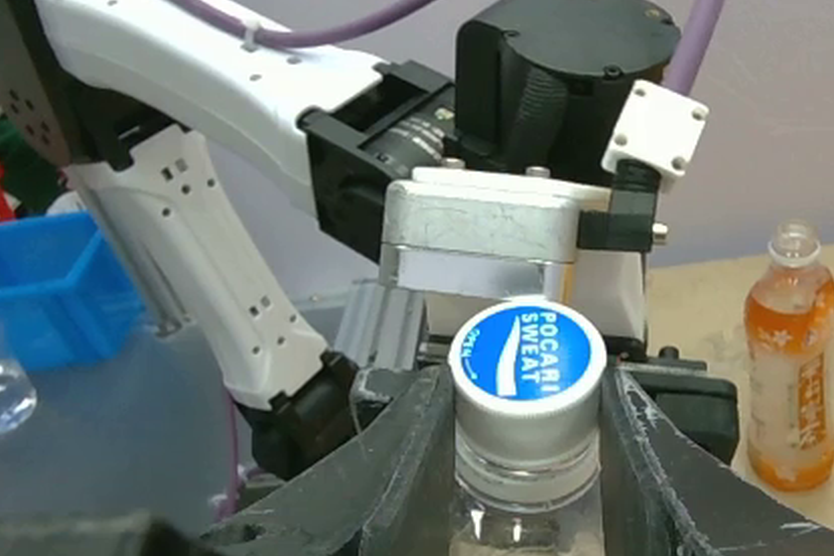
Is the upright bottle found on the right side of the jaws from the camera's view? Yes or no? Yes
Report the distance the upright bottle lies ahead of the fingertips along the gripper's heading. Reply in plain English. 204 mm.
